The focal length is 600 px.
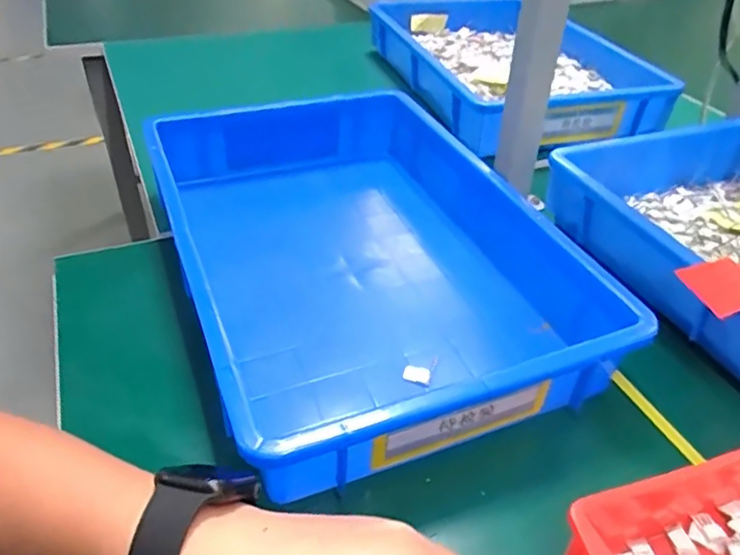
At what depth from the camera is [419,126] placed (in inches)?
26.21

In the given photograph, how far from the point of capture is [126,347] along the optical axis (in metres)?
0.458

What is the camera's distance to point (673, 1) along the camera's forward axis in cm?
127.1

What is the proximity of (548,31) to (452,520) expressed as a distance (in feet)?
1.280

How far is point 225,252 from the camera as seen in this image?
0.598 m

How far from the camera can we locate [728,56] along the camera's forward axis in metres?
0.664

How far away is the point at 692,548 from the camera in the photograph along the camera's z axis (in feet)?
1.156

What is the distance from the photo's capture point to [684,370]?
641mm

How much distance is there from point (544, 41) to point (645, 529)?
14.92 inches

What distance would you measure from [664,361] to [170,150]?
0.562 metres

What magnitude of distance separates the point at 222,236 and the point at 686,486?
44.8 centimetres

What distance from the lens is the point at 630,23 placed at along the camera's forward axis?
4.146 ft

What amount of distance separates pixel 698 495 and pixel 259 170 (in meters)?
0.506

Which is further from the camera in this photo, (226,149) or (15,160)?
(15,160)

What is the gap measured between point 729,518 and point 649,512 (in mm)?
63

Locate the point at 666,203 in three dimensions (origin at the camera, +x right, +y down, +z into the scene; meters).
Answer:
(0.301, -0.076, 0.610)

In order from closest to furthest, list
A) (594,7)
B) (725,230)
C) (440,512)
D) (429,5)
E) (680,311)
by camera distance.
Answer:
(440,512) → (680,311) → (725,230) → (429,5) → (594,7)

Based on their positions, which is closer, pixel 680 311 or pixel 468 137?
pixel 680 311

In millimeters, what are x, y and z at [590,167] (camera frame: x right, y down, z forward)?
(221, -111, 603)

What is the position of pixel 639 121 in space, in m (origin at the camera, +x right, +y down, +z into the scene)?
(0.324, -0.188, 0.724)

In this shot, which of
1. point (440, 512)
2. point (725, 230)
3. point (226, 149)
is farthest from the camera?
point (226, 149)

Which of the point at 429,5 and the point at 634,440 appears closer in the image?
the point at 634,440

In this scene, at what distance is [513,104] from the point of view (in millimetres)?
553
